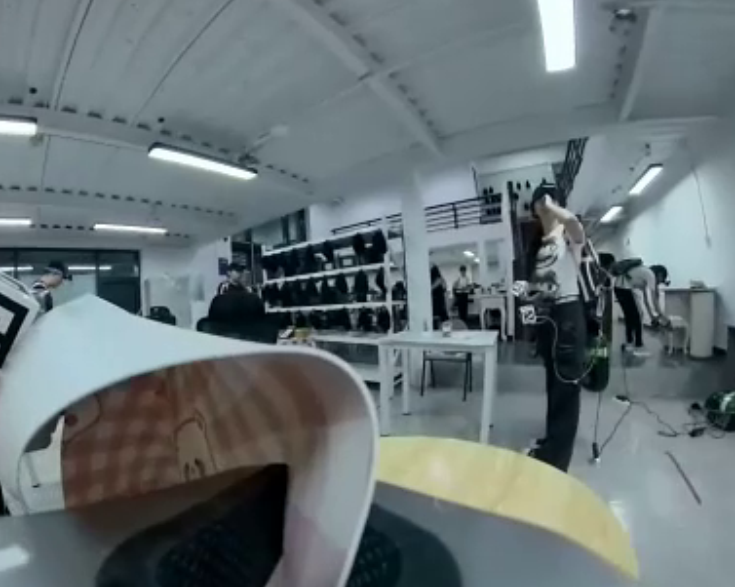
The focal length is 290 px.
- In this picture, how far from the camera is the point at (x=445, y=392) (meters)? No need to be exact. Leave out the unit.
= 3.2
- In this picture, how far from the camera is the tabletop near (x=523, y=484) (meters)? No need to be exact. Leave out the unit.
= 0.5
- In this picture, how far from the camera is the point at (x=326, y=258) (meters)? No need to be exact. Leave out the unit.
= 3.7
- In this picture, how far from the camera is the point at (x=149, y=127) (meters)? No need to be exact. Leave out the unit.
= 2.2
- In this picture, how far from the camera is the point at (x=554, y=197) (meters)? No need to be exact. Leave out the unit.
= 1.7
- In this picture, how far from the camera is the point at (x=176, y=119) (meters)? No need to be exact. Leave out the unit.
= 2.2
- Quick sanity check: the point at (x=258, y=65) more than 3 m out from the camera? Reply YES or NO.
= NO
